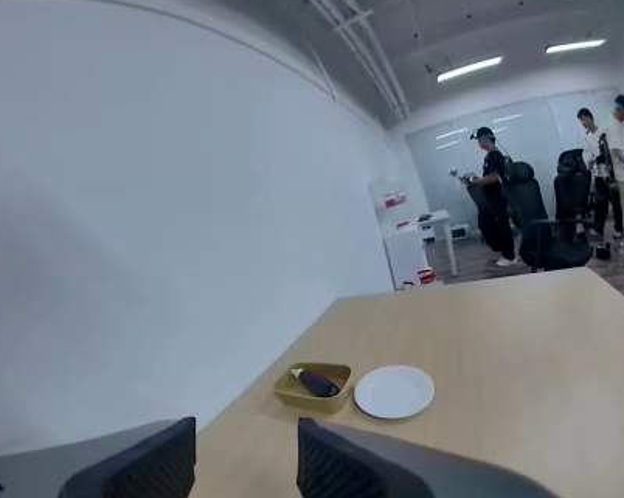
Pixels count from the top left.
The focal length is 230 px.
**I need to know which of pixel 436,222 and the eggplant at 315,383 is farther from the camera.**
pixel 436,222

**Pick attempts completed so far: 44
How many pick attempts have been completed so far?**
44 pick attempts

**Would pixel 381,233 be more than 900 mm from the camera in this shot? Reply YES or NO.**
YES

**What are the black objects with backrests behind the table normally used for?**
Sitting on

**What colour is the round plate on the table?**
White

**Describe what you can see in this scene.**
A light wooden table stands beside a plain pale wall, with an eggplant in a tan tray and a round plate on it. Behind the table are black office chairs and a few people standing in a room with ceiling lights. Two dark gripper fingers show at the bottom of the view.

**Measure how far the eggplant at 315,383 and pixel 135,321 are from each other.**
Somewhere around 402 mm.

